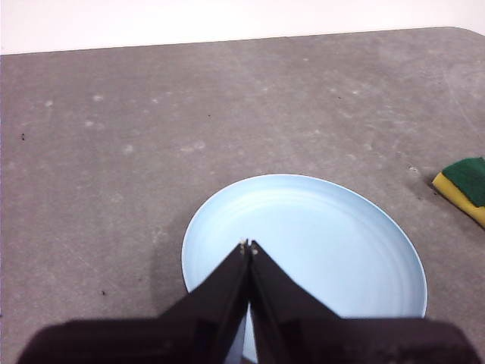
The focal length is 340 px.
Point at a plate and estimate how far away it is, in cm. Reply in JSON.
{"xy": [332, 240], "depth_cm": 32.8}
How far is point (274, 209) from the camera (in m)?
0.353
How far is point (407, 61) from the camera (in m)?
0.737
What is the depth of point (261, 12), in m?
0.726
